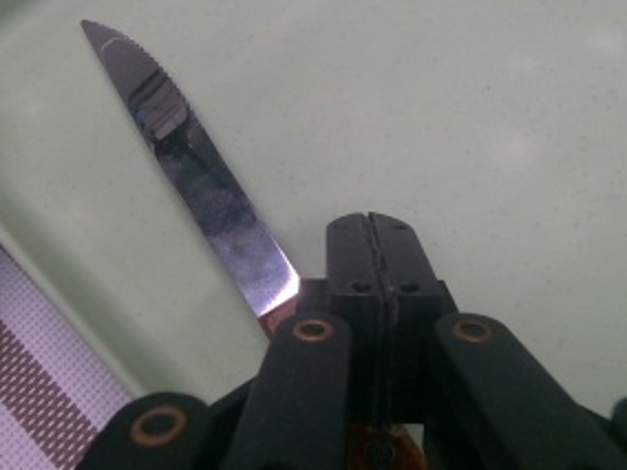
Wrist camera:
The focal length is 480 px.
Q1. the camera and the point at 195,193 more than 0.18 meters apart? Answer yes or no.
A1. No

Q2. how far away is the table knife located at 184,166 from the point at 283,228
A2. 0.032 meters

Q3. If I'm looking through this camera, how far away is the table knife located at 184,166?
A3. 0.127 meters

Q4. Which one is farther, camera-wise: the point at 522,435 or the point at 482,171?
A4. The point at 482,171

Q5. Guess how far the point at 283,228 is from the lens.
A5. 0.121 meters

